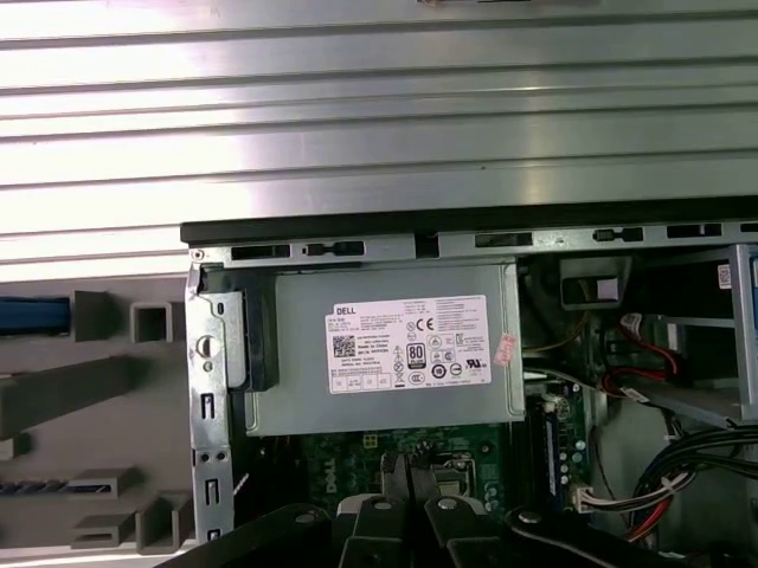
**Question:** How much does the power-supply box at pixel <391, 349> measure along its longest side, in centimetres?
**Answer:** Probably 11 cm.

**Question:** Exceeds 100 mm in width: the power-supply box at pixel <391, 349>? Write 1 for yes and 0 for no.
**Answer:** 0

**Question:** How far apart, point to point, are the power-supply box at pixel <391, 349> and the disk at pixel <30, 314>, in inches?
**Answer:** About 9 in.

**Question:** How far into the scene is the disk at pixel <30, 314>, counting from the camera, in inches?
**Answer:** 12 in.

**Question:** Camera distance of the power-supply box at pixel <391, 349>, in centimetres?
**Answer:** It's 22 cm away.

